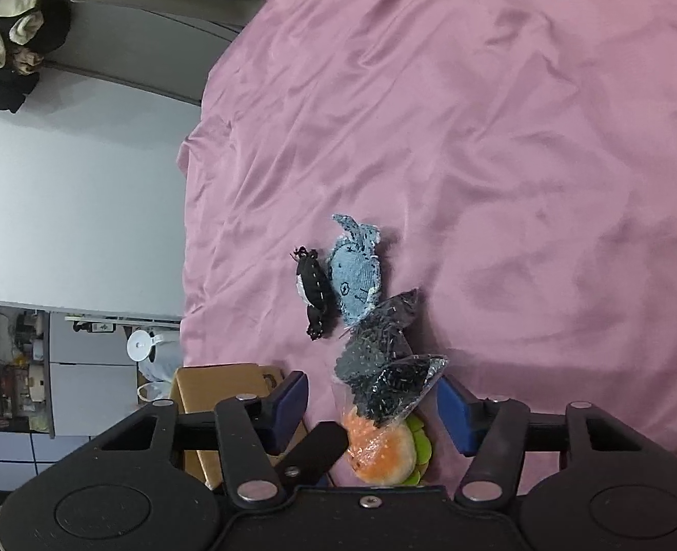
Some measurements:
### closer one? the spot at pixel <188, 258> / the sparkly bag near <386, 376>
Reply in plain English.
In the comparison between the spot at pixel <188, 258> and the sparkly bag near <386, 376>, the closer to the camera is the sparkly bag near <386, 376>.

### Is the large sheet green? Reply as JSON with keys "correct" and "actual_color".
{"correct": false, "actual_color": "pink"}

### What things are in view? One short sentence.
A pink sheet holds a light blue knitted item, a small black object, a clear bag of dark material and a toy burger, with a cardboard box nearby and a gripper in front.

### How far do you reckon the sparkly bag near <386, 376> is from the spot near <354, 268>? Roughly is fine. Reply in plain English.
Going straight from the sparkly bag near <386, 376> to the spot near <354, 268> covers 75 mm.

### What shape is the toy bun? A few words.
Rounded, like a dome

